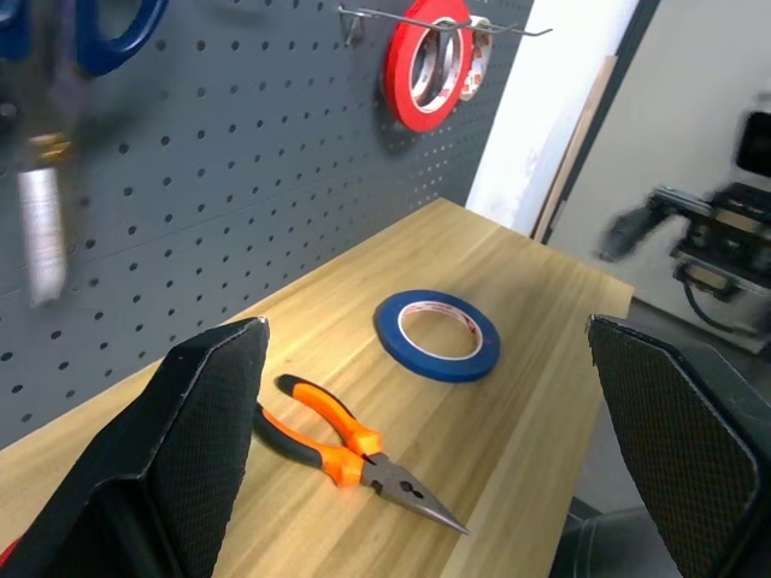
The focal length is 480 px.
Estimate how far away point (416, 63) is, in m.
0.429
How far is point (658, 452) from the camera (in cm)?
7.6
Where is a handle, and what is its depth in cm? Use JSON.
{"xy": [363, 440], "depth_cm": 31.0}
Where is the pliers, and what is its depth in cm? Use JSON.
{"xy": [357, 463], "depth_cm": 29.8}
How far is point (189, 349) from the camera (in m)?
0.079
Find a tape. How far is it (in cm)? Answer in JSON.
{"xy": [455, 370], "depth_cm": 39.7}
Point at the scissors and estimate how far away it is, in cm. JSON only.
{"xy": [54, 48], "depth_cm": 18.7}
